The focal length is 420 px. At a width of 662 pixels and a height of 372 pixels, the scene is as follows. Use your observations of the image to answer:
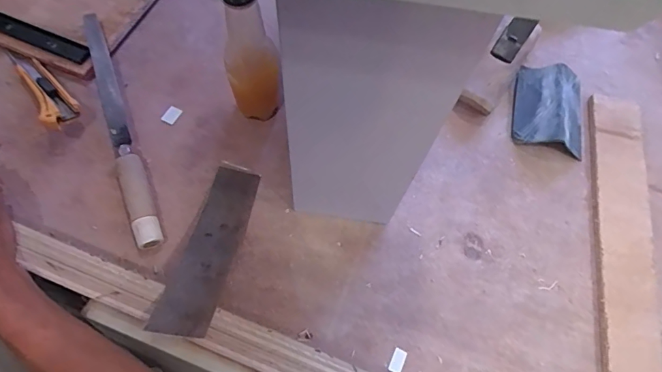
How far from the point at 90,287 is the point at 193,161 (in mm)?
178

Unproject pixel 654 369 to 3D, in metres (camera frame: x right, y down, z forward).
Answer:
(0.321, 0.182, 0.413)

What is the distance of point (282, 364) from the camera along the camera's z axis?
368mm

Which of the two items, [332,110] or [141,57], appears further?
[141,57]

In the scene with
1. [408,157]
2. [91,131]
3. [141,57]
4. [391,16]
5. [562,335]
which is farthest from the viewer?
[141,57]

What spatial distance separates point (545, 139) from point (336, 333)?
1.102ft

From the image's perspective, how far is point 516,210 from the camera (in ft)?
1.60

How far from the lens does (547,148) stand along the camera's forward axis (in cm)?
52.4

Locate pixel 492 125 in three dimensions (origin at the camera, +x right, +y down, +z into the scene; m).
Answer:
(0.208, -0.077, 0.535)

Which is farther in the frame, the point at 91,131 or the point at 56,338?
the point at 91,131

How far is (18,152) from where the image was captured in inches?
19.38

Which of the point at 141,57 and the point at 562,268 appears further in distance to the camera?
the point at 141,57

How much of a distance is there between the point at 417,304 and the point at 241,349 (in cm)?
18.4

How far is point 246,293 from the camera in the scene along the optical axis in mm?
431

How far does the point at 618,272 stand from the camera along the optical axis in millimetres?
455

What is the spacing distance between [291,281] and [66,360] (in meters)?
0.20

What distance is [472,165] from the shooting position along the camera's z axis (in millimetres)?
508

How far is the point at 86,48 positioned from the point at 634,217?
0.69 metres

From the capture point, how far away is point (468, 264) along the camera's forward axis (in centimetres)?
45.7

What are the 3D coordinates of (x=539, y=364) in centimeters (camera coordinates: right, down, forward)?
(20.9, 17.9, 41.9)

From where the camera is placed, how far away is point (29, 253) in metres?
0.39

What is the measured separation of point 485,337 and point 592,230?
182mm

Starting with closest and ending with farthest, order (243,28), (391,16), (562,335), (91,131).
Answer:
(391,16) → (243,28) → (562,335) → (91,131)
